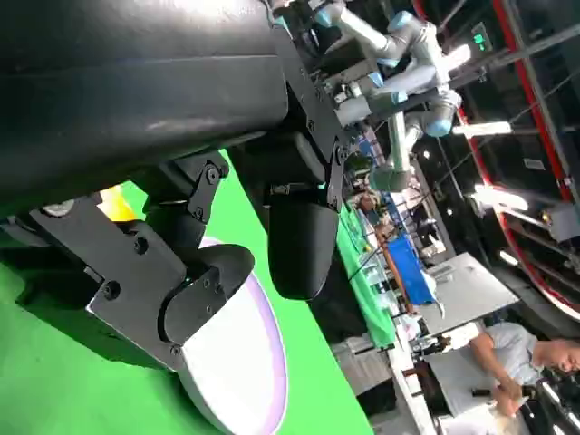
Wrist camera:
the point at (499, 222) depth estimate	5579 mm.
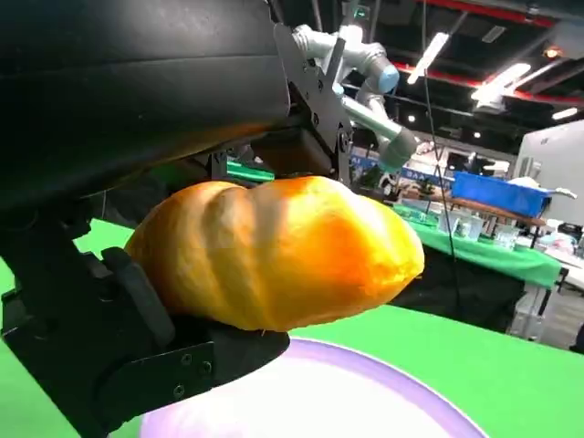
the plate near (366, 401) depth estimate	246 mm.
